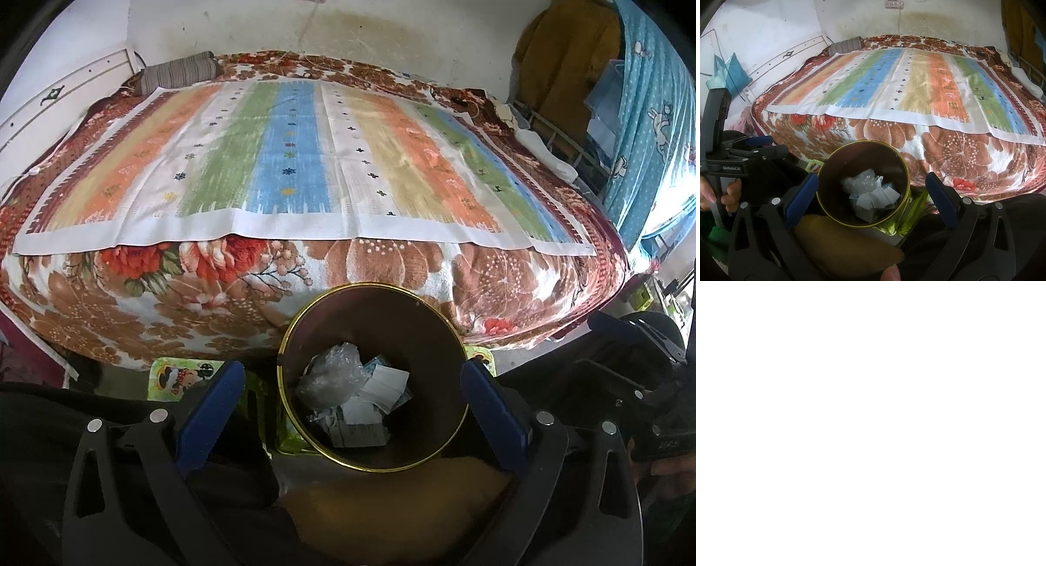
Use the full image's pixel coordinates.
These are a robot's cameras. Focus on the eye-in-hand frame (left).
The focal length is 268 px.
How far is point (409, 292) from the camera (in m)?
0.369
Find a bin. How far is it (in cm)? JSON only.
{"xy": [440, 331], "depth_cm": 36.8}
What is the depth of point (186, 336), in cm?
41.5
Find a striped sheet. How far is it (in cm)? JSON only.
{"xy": [300, 162], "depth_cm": 42.1}
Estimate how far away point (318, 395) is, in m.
0.388
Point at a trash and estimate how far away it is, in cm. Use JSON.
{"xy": [353, 392], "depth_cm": 40.0}
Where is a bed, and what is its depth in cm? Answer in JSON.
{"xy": [305, 183], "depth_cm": 38.1}
